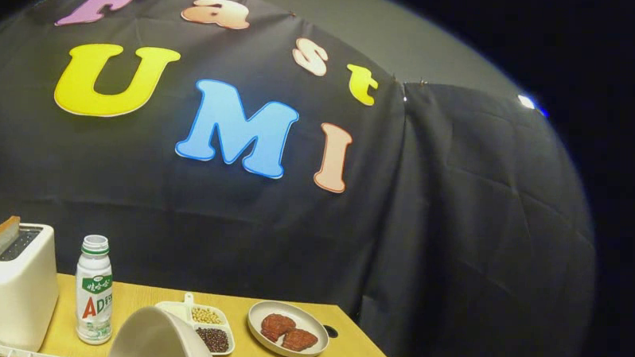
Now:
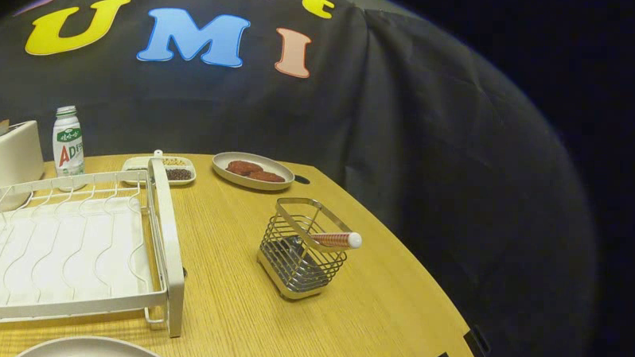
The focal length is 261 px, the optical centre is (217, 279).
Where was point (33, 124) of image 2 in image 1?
[49, 236]
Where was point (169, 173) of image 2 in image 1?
[206, 338]
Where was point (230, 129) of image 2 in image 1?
[258, 258]
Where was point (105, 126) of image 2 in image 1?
[130, 239]
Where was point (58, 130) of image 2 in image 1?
[84, 275]
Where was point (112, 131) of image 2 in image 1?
[137, 248]
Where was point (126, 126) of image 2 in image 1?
[152, 242]
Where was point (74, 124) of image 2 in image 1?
[105, 269]
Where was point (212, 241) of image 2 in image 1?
out of view
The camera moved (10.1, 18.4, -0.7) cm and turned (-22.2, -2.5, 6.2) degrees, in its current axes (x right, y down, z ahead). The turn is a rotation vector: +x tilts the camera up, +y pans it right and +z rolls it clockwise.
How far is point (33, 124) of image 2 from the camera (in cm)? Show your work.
In image 1: (49, 236)
Lens distortion: too large to triangulate
Estimated depth ≈ 32.6 cm
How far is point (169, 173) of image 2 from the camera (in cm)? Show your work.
In image 1: (206, 338)
Lens distortion: too large to triangulate
Estimated depth ≈ 51.6 cm
